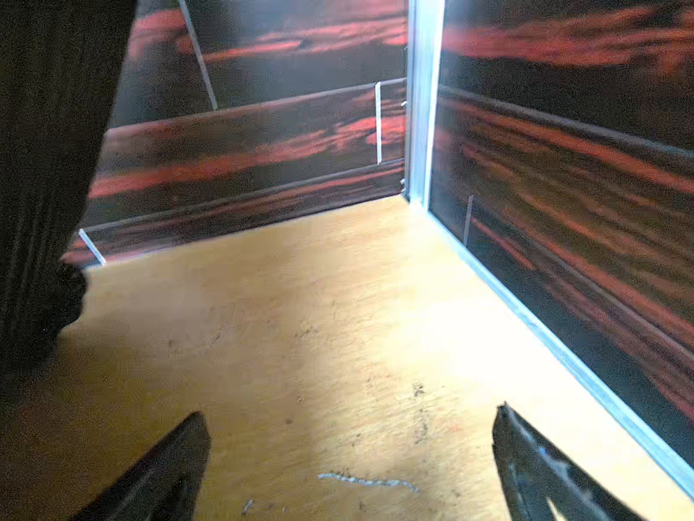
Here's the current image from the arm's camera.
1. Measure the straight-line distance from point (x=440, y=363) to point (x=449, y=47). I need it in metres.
0.351 metres.
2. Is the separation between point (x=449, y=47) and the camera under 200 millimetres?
No.
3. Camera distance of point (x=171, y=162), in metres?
0.389 metres.
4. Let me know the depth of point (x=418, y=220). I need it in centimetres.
42.7 centimetres.
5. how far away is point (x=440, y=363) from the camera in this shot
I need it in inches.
9.7 inches.
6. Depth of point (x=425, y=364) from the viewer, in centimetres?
24.6 centimetres.
